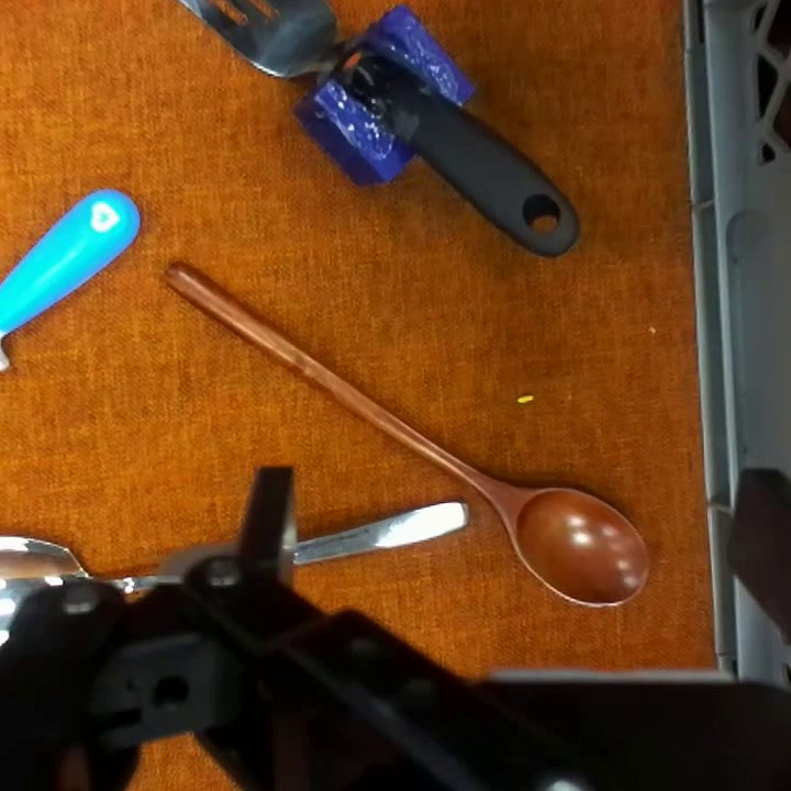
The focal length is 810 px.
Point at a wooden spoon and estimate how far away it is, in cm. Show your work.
Position in the image: (581, 550)
Edge pixels: (165, 271), (641, 588)
Size in the image = √((641 − 165)² + (588 − 271)²) = 572 px
Physical size ≈ 23.2 cm
Depth = focal length × physical size ÷ size in the image = 810 × 23.2 ÷ 572 = 32.9 cm
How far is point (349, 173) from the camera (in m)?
0.324
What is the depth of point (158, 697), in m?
0.113
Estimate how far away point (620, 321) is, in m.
0.343
